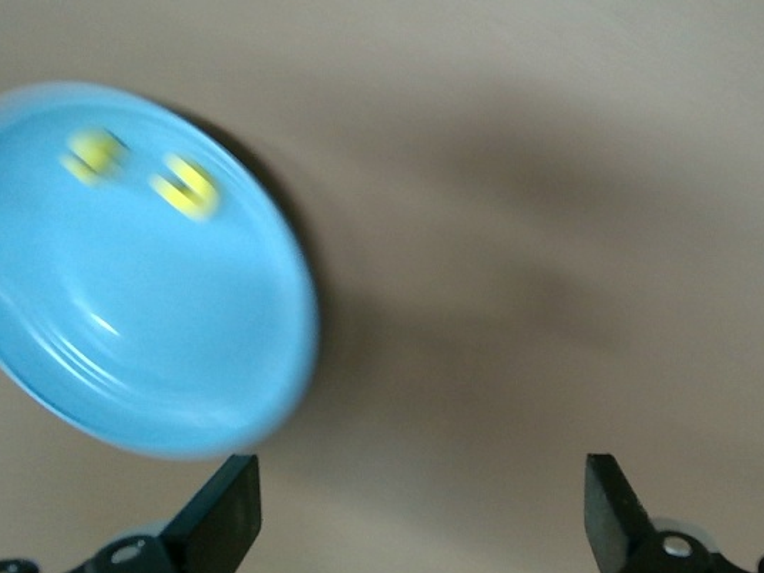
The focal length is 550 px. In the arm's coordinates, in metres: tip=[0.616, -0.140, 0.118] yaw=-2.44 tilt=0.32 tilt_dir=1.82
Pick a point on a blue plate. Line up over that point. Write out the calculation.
Blue plate: at (158, 311)
Going straight down, the gripper lands at: (473, 289)
Error right in the image ≈ -0.176 m
Error up in the image ≈ -0.020 m
Image right, in the arm's axes = (cos(yaw), sin(yaw)) = (cos(-2.44), sin(-2.44)) = (-0.764, -0.645)
Image up, in the arm's axes = (-sin(yaw), cos(yaw)) = (0.645, -0.764)
Move = error right × image right + error up × image up = -0.176 × (-0.764, -0.645) + (-0.020) × (0.645, -0.764) = (0.122, 0.129) m
Target = tip + move = (0.616, -0.140) + (0.122, 0.129) = (0.738, -0.011) m
Distance to move = √(0.122² + 0.129²) = 0.178 m
Lined up before the move (within 0.02 m)? 0.178 ≥ 0.02, so no
